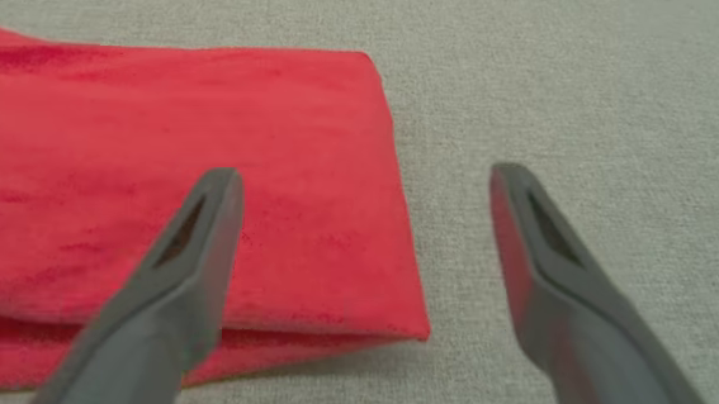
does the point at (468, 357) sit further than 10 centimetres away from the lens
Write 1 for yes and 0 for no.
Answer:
1
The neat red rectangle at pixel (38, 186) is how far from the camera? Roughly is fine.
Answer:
About 20 centimetres.
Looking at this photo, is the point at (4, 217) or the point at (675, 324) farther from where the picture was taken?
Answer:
The point at (675, 324).
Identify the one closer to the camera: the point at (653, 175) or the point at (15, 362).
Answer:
The point at (15, 362).
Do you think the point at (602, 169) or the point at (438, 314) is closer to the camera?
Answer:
The point at (438, 314).
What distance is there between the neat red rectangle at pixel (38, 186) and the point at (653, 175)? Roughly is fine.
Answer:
About 24 centimetres.
